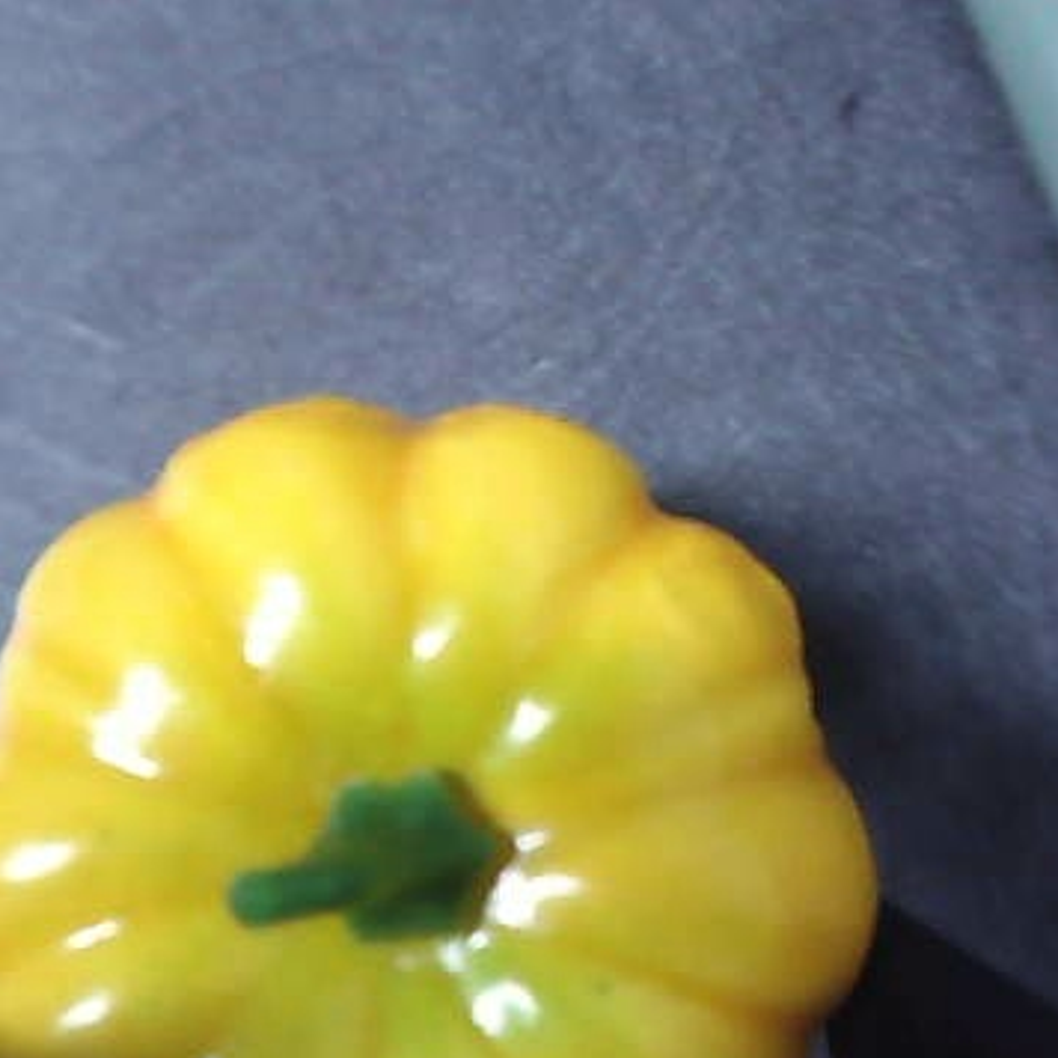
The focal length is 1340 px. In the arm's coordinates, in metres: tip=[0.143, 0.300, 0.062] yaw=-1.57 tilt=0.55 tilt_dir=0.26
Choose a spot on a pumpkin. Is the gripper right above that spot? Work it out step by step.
Pumpkin: at (396, 851)
Where the gripper would land: (411, 932)
Gap right in the image ≈ 0.004 m
Gap up in the image ≈ 0.008 m
Image right, in the arm's axes = (cos(yaw), sin(yaw)) = (cos(-1.57), sin(-1.57)) = (0.001, -1.000)
Image up, in the arm's axes = (-sin(yaw), cos(yaw)) = (1.000, 0.001)
Move = gap right × image right + gap up × image up = 0.004 × (0.001, -1.000) + 0.008 × (1.000, 0.001) = (0.008, -0.004) m
New position = tip + move = (0.143, 0.300) + (0.008, -0.004) = (0.151, 0.296) m
Distance to move = √(0.008² + (-0.004)²) = 0.009 m
Lined up (within 0.02 m)? 0.009 < 0.02, so yes
